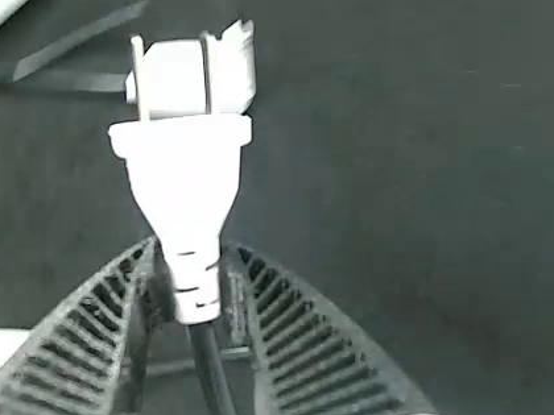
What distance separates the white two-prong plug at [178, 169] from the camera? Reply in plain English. The estimated depth of the white two-prong plug at [178, 169] from the camera is 11.6 centimetres.
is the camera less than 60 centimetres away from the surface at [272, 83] yep
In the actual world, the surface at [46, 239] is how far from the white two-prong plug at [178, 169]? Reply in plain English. The Euclidean distance from the surface at [46, 239] to the white two-prong plug at [178, 169] measures 16.7 centimetres.
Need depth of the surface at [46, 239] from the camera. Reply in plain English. In camera coordinates, the surface at [46, 239] has a depth of 25.9 centimetres.
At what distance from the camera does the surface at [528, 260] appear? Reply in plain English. The estimated depth of the surface at [528, 260] from the camera is 32.5 centimetres.
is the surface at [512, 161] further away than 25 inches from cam nope
